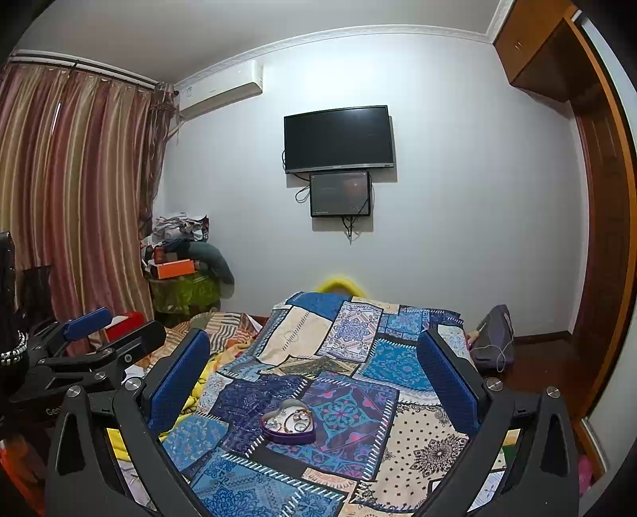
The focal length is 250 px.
Query: Depth to the surface at (140,251), please. Write numbers in words.
Result: one hundred sixty-six centimetres
Query: What's the range from the camera to the surface at (315,400)? Write numbers in words.
Result: forty-six centimetres
Query: For this image, determine the depth of the surface at (334,264). Write numbers in words.
Result: one hundred sixty-eight centimetres
Query: 50 centimetres: is the box @ (288,424) farther than that from the camera?
Result: no
Query: Let me know the depth of the surface at (188,312). Write numbers in words.
Result: one hundred fifty-seven centimetres
Query: what's the real distance the surface at (315,400) to the box @ (288,424)
Write numbers in words.
Result: ten centimetres
Query: What's the length of the vector from the surface at (482,409) to the surface at (188,312)? Write numbers in words.
Result: one hundred eighty centimetres
